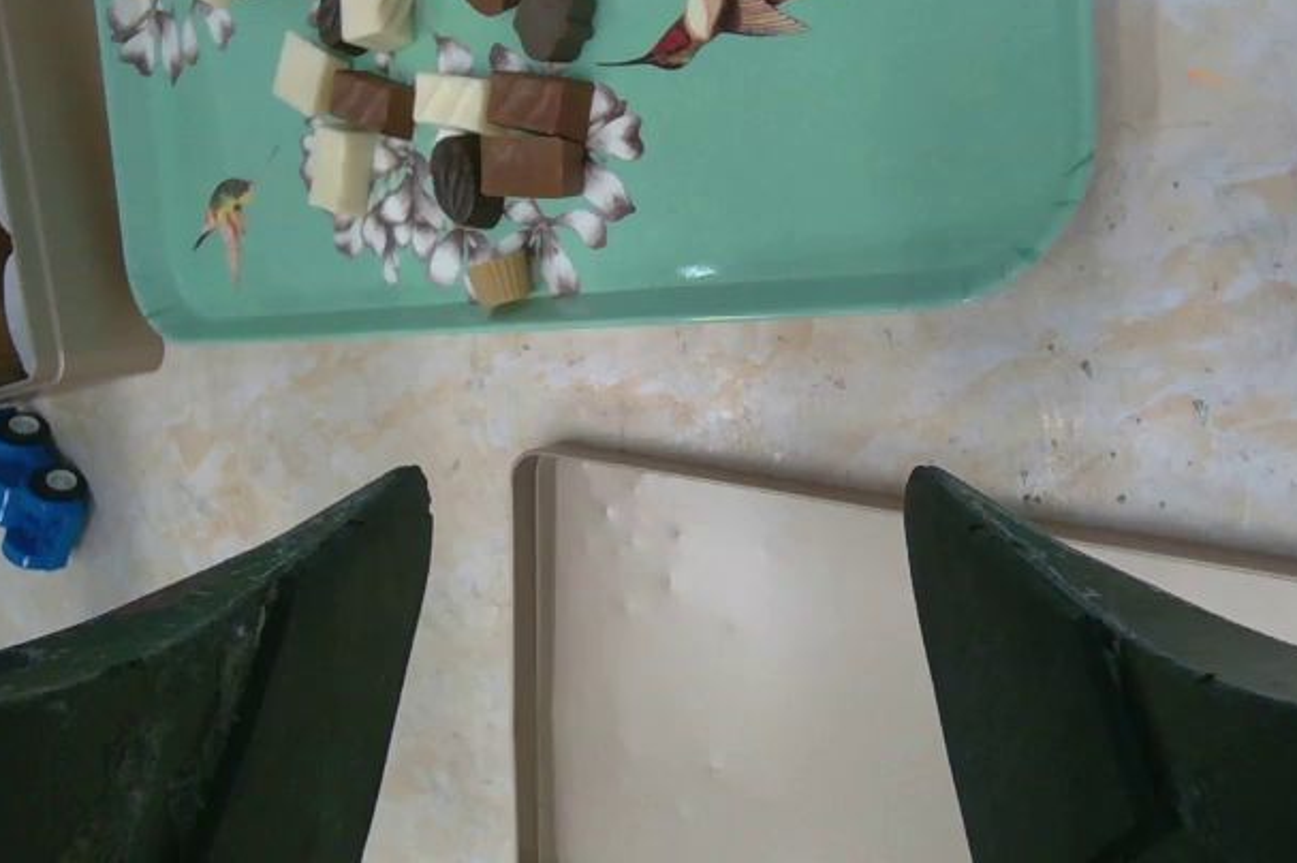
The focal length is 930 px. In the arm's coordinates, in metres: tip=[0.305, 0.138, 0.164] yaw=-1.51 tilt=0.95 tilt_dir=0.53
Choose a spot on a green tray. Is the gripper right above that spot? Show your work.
Green tray: at (840, 169)
Going straight down, the gripper lands at: (938, 402)
Error right in the image ≈ -0.029 m
Error up in the image ≈ 0.070 m
Image right, in the arm's axes = (cos(yaw), sin(yaw)) = (cos(-1.51), sin(-1.51)) = (0.061, -0.998)
Image up, in the arm's axes = (-sin(yaw), cos(yaw)) = (0.998, 0.061)
Move = error right × image right + error up × image up = -0.029 × (0.061, -0.998) + 0.070 × (0.998, 0.061) = (0.068, 0.033) m
Target = tip + move = (0.305, 0.138) + (0.068, 0.033) = (0.373, 0.171) m
Distance to move = √(0.068² + 0.033²) = 0.076 m
Lined up (within 0.02 m)? 0.076 ≥ 0.02, so no
